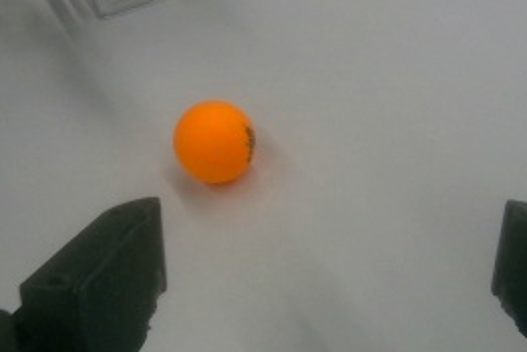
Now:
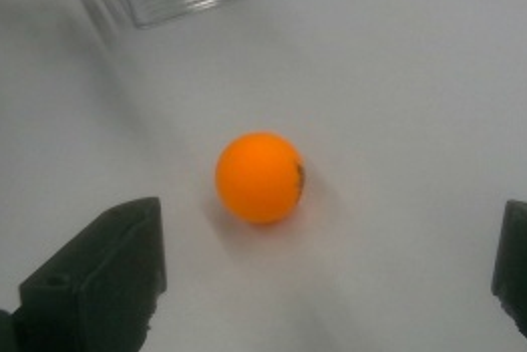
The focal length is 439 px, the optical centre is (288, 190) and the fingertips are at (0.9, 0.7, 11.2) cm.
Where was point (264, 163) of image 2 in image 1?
[216, 127]
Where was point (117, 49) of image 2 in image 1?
[82, 38]
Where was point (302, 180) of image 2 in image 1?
[252, 140]
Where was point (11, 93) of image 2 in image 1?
out of view
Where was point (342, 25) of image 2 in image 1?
[295, 8]
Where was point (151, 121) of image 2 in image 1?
[117, 102]
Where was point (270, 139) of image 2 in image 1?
[222, 105]
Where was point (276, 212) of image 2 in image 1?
[231, 171]
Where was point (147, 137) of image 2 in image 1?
[114, 117]
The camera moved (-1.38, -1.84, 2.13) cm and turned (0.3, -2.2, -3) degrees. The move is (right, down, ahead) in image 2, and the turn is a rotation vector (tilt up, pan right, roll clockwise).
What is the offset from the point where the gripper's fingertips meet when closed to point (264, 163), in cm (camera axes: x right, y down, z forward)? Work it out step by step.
Same point in image 1: (216, 127)
Lens distortion: small
Corrected for the turn = (216, 127) rotated by (-0.3, 2.2, 3) degrees = (237, 126)
Disparity in y = 126 − 163 = -37 px
Pixels from centre = 126 − 190 = -64 px
Depth = (focal length × move down − pixels from centre × move ahead) ÷ disparity = (439 × (-1.84) − (-64) × 2.13) ÷ (-37) = (-807.76 − (-136.32)) ÷ (-37) = -671.44 ÷ (-37) = 18.1 cm
Right of the camera = (x − centre x) × depth ÷ focal length = (264 − 288) × 18.1 ÷ 439 = -1.0 cm
Down from the camera = (y − centre y) × depth ÷ focal length = (163 − 190) × 18.1 ÷ 439 = -1.1 cm
From the fingertips = (right, down, depth) − fingertips = (-1.0, -1.1, 18.1) − (0.9, 0.7, 11.2) = (-1.9, -1.8, 6.9) cm
Between the fingers? no
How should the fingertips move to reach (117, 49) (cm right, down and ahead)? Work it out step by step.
Same point in image 1: (82, 38)
Lens distortion: small
Corrected for the turn = (82, 38) rotated by (-0.3, 2.2, 3) degrees = (111, 33)
Disparity in y = 33 − 49 = -16 px
Pixels from centre = 33 − 190 = -157 px
Depth = (focal length × move down − pixels from centre × move ahead) ÷ disparity = (439 × (-1.84) − (-157) × 2.13) ÷ (-16) = (-807.76 − (-334.41)) ÷ (-16) = -473.35 ÷ (-16) = 29.6 cm
Right of the camera = (x − centre x) × depth ÷ focal length = (117 − 288) × 29.6 ÷ 439 = -11.5 cm
Down from the camera = (y − centre y) × depth ÷ focal length = (49 − 190) × 29.6 ÷ 439 = -9.5 cm
From the fingertips = (right, down, depth) − fingertips = (-11.5, -9.5, 29.6) − (0.9, 0.7, 11.2) = (-12.4, -10.2, 18.4) cm
Between the fingers? no
